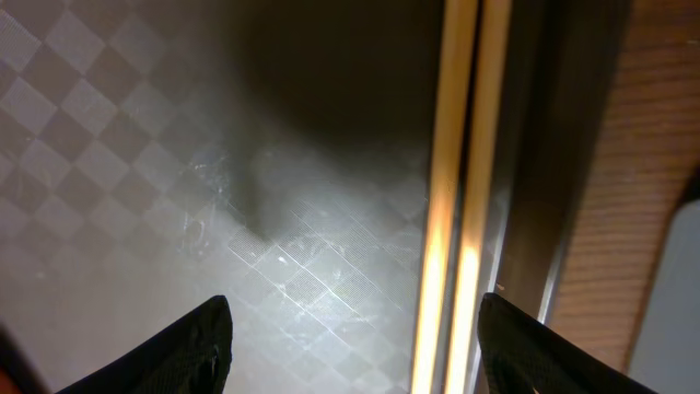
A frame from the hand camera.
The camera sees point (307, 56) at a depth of four inches.
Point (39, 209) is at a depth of five inches.
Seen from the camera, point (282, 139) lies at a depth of four inches.
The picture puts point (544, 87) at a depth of four inches.
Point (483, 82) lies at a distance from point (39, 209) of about six inches.
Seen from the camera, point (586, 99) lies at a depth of four inches.
